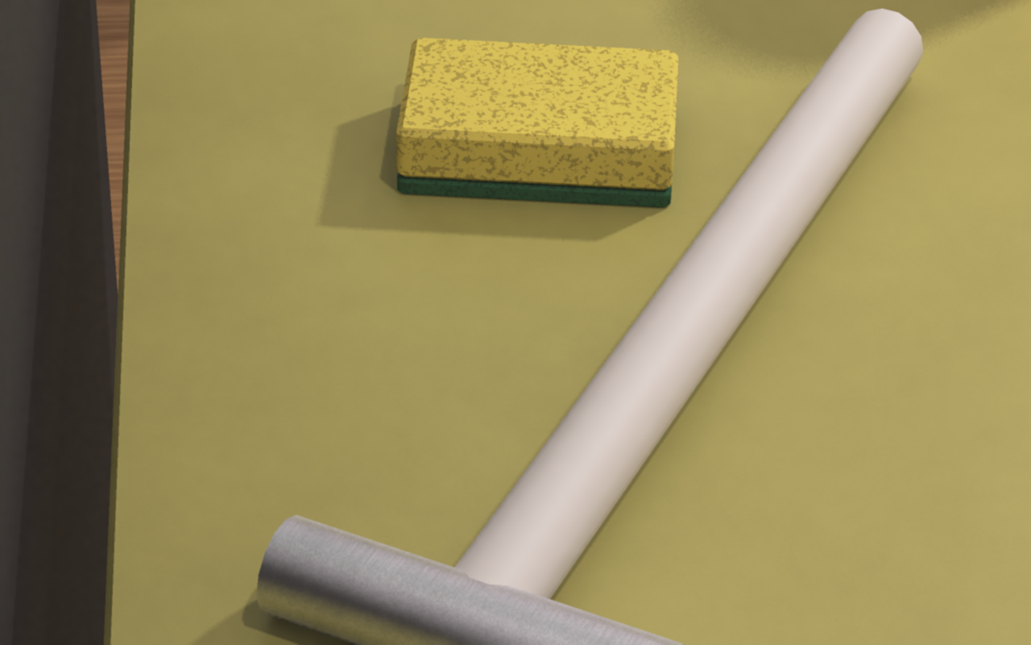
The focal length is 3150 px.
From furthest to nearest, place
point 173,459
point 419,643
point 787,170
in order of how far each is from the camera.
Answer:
point 787,170 > point 173,459 > point 419,643

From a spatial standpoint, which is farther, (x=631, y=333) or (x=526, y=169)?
(x=526, y=169)

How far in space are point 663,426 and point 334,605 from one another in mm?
118

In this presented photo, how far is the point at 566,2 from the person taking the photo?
1073 millimetres

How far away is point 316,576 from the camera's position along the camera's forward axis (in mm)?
807

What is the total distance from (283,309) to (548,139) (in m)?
0.10

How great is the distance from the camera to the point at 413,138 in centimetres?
96.8

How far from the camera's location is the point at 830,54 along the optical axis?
105.0cm

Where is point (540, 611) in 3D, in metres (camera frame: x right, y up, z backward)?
(0.006, -0.073, -0.793)

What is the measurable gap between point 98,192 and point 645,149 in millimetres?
405

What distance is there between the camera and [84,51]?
124.9cm

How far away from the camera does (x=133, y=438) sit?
34.86 inches

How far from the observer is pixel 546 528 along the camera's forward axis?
0.82 m

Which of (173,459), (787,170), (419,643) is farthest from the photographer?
(787,170)

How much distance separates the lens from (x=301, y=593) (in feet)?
2.65

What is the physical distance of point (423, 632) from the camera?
797mm

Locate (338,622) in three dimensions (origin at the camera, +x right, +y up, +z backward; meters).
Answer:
(-0.045, -0.077, -0.807)

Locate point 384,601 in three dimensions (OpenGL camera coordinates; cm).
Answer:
(-3.3, -7.1, -80.1)

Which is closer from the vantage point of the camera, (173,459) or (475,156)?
(173,459)

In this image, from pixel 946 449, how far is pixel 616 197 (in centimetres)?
14.6

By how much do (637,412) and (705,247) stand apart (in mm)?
78

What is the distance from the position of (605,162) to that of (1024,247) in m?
0.13

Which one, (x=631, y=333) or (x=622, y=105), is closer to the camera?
(x=631, y=333)
